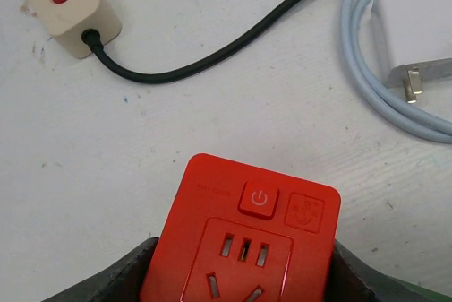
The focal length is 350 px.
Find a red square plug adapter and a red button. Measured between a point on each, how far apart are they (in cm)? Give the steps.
Red square plug adapter: at (238, 269), depth ~ 11.7 cm
Red button: at (259, 200), depth ~ 12.2 cm
Gap across the image ~ 2.4 cm
Depth gap = 12.2 - 11.7 = 0.5 cm
Distance = sqrt(gap across the image**2 + depth gap**2) = sqrt(2.4**2 + 0.5**2) = 2.5 cm
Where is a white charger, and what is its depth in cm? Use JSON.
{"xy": [423, 22], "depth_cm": 20.9}
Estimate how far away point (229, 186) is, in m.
0.126
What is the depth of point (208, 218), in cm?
12.2
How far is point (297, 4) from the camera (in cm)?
25.3
